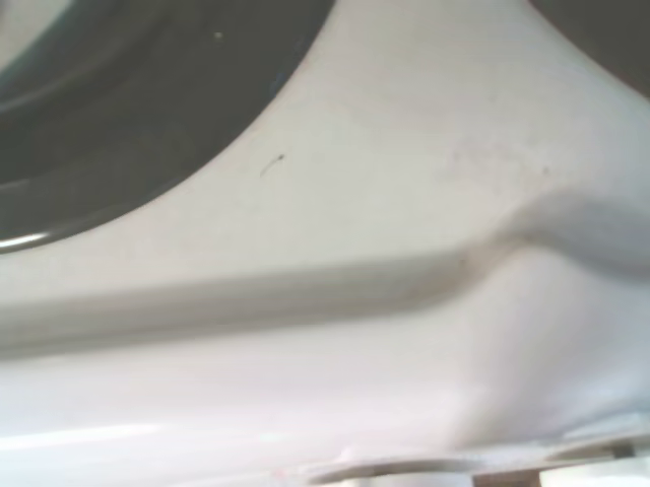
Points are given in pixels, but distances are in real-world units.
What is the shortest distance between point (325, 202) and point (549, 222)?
0.047m

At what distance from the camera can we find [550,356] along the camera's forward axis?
0.119 metres

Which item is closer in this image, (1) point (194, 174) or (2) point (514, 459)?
(1) point (194, 174)

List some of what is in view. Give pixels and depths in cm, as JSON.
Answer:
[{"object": "dark burner", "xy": [122, 80], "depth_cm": 12.7}]

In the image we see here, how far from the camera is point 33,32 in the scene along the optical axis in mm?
125

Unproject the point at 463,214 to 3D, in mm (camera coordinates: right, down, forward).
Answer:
(28, -7, 130)

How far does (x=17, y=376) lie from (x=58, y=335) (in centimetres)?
1.2

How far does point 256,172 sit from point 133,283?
0.117 ft

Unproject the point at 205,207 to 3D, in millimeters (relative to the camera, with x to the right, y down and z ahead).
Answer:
(-28, -9, 132)

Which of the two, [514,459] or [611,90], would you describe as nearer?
[611,90]

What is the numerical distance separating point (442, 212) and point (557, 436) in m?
0.056

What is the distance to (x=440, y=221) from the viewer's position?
0.426 ft

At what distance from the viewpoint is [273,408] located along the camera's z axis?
121 mm

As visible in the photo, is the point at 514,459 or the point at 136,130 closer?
the point at 136,130

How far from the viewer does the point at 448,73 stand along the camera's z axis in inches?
5.10

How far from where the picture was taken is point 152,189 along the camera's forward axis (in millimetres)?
131

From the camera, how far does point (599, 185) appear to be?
129mm

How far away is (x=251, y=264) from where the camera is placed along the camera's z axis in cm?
13.1
